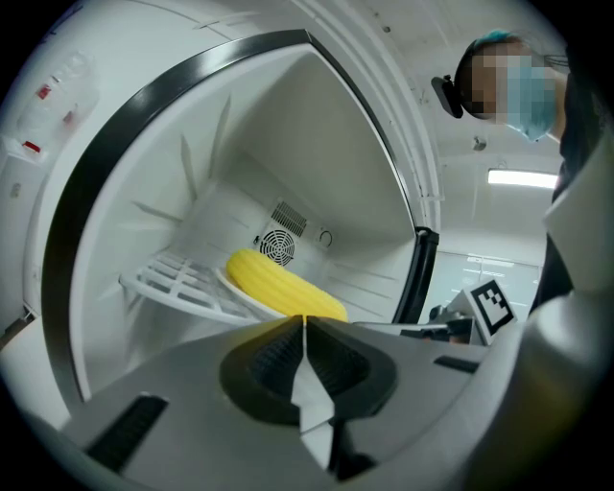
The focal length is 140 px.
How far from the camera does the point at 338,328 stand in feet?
0.272

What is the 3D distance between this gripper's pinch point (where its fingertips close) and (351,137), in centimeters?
19.6

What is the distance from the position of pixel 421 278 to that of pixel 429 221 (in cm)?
256.5

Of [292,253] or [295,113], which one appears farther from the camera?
[292,253]

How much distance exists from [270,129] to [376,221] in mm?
259

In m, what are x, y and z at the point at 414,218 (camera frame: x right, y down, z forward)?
(0.217, -0.054, 0.248)

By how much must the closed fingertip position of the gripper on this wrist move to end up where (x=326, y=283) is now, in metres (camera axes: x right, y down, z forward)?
(0.046, 0.052, 0.275)

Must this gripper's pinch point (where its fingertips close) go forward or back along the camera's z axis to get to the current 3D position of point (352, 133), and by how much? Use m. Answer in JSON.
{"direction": "forward", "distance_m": 0.035}

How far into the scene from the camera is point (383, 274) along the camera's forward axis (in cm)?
29.3

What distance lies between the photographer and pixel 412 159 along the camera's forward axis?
1.332m

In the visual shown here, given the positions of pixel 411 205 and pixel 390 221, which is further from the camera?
pixel 390 221

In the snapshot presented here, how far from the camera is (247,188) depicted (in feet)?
0.821

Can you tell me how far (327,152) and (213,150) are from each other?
149 millimetres

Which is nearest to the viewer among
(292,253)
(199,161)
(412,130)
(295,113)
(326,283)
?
(199,161)

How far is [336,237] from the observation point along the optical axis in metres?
0.414

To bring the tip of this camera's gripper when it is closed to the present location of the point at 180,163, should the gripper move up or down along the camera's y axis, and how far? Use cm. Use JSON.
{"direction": "up", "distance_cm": 10.5}

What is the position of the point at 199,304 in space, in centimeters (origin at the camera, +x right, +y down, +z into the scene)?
(-8.2, 4.6, 9.1)

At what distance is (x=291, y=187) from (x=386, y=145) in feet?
0.662

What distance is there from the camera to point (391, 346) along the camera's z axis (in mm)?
55

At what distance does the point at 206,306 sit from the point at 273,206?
22.7 centimetres

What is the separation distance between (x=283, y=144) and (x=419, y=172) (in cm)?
202.5

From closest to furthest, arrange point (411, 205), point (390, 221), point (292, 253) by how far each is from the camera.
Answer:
point (411, 205) → point (390, 221) → point (292, 253)

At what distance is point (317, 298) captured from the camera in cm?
14.6

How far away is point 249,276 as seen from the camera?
150mm

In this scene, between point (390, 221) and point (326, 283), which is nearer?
point (390, 221)

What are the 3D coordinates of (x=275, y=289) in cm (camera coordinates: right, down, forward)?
(-3.2, 4.7, 14.6)

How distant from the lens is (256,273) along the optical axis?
15.0 cm
